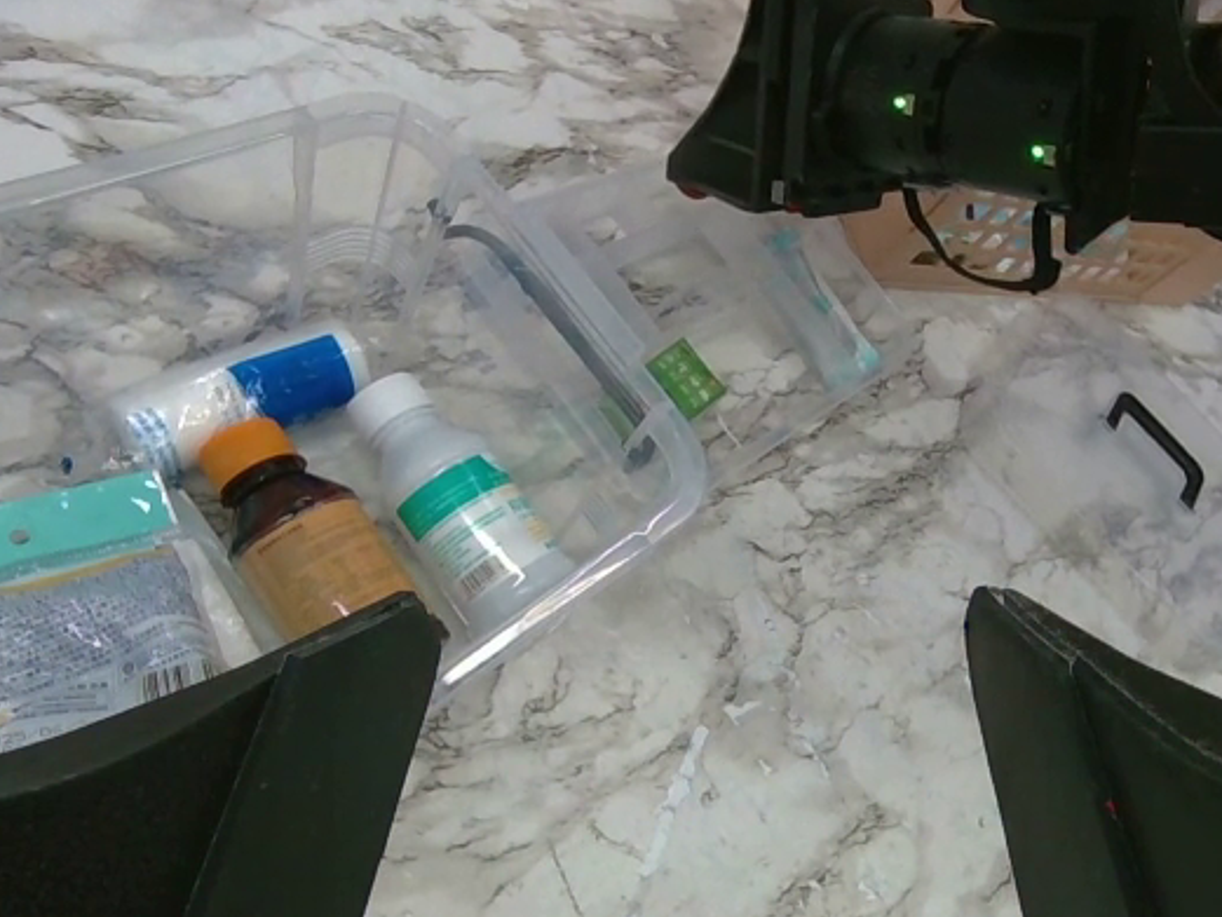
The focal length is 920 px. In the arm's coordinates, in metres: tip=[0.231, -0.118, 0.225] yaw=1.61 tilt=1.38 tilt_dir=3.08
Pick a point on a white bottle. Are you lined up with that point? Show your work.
White bottle: pixel (470, 524)
Spot straight below the gripper: (437, 809)
Offset right in the picture: about -0.011 m (measured in the arm's xy plane; from this camera angle, the point appears right of the landing spot)
Offset up in the picture: about 0.087 m
Picture right, in the arm's axes = (cos(yaw), sin(yaw)) = (cos(1.61), sin(1.61)) = (-0.039, 0.999)
Picture up, in the arm's axes = (-sin(yaw), cos(yaw)) = (-0.999, -0.039)
Move = offset right * picture right + offset up * picture up = -0.011 * (-0.039, 0.999) + 0.087 * (-0.999, -0.039) = (-0.086, -0.014) m
New position = tip + move = (0.231, -0.118) + (-0.086, -0.014) = (0.145, -0.132) m
Length of the move = sqrt((-0.086)^2 + (-0.014)^2) = 0.087 m
Lined up (within 0.02 m)? 0.087 >= 0.02, so no
